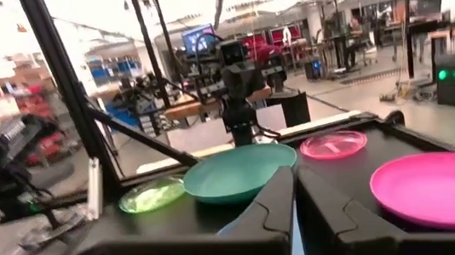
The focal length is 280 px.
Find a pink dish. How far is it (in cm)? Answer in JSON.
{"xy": [452, 191], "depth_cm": 42.2}
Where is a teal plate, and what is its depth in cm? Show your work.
Pixel: (226, 180)
Endpoints: (186, 191), (296, 157)
Size in pixels = √((296 - 186)² + (191 - 157)²) = 115 px
Physical size ≈ 24.0 cm
Distance from the camera = focal length · physical size / size in pixels = 280 · 24.0 / 115 = 58.4 cm
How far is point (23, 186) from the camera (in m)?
0.68
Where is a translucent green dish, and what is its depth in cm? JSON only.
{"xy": [148, 197], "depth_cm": 62.3}
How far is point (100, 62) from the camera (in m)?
3.88
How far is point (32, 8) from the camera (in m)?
0.55
